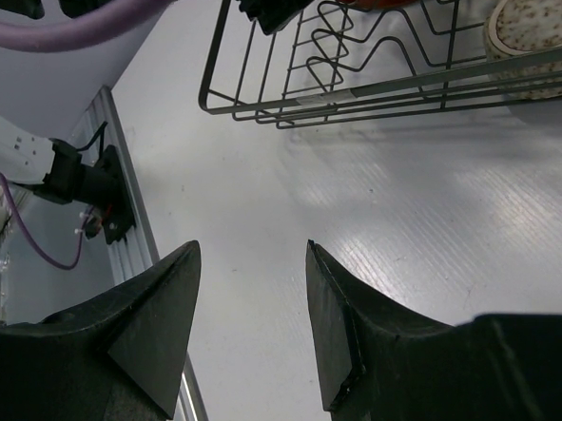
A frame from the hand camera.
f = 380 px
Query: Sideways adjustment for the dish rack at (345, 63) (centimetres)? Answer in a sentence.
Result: The left-right offset of the dish rack with respect to the end effector is 8.8 cm to the right.
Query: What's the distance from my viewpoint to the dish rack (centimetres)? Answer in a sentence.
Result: Relative to the camera, the dish rack sits at a depth of 39.4 cm.
